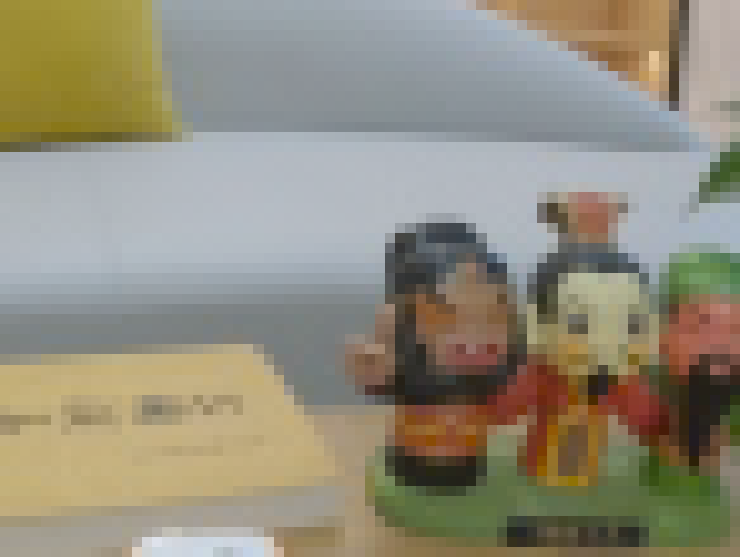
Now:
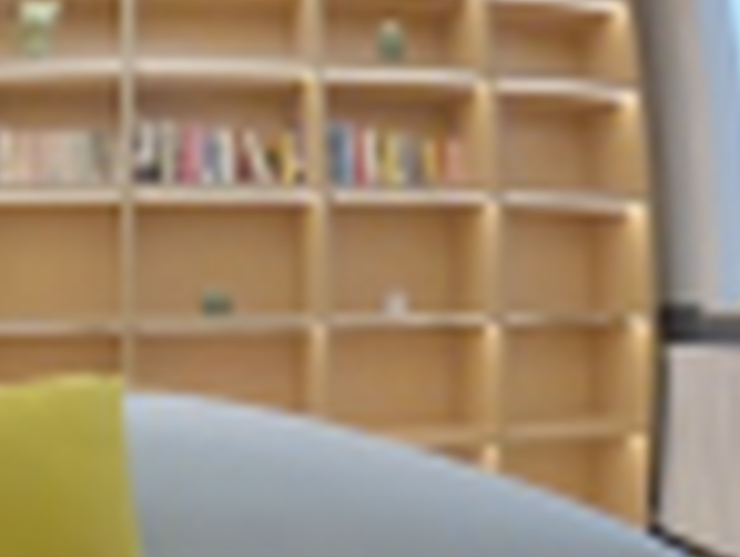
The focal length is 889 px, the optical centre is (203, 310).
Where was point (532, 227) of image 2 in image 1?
out of view
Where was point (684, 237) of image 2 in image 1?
out of view
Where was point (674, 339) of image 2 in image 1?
out of view
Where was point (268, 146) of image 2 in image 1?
out of view
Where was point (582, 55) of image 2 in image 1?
out of view
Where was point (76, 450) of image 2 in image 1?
out of view
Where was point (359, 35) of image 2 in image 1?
out of view
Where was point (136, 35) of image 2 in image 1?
out of view
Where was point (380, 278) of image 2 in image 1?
out of view
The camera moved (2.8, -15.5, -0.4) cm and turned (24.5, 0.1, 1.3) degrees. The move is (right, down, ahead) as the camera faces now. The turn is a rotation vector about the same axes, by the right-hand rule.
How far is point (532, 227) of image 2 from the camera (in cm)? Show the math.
Same point in image 1: out of view, so can't triangulate
Estimated depth ~ 289.5 cm
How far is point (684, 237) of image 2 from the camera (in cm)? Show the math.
Same point in image 1: out of view, so can't triangulate
Estimated depth ~ 276.3 cm
